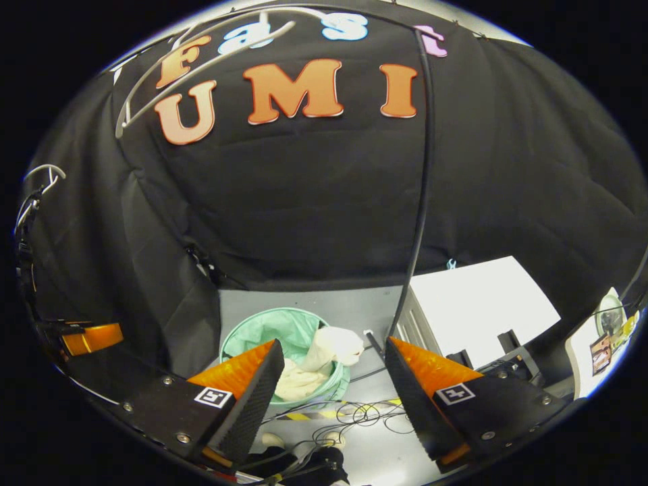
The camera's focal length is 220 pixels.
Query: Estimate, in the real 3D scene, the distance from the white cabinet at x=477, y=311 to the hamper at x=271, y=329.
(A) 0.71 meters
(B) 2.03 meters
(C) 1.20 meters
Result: A
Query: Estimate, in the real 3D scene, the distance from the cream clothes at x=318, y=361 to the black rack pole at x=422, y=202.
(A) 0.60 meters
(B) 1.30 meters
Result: A
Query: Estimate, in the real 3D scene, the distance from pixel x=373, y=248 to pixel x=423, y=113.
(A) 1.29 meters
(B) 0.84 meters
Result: B
